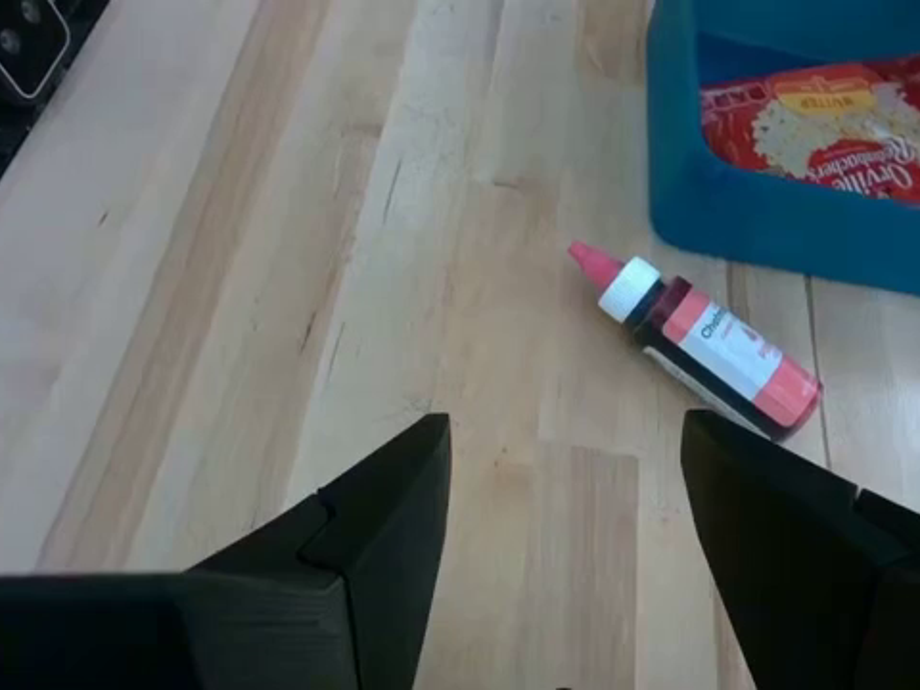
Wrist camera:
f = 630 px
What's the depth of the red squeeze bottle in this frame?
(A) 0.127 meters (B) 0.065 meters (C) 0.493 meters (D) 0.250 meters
D
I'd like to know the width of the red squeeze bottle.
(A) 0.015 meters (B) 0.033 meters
B
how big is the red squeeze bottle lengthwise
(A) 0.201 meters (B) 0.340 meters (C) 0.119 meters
C
